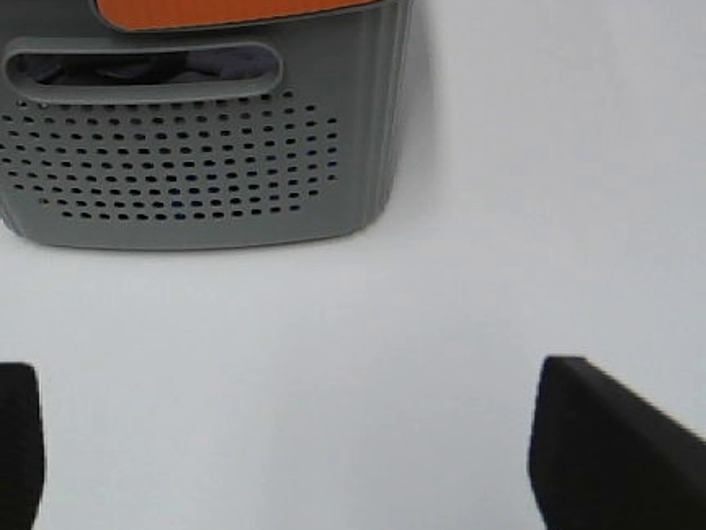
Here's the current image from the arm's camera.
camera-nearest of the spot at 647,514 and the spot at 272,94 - The spot at 647,514
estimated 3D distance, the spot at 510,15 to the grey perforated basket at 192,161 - 0.316 m
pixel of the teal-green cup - Not found
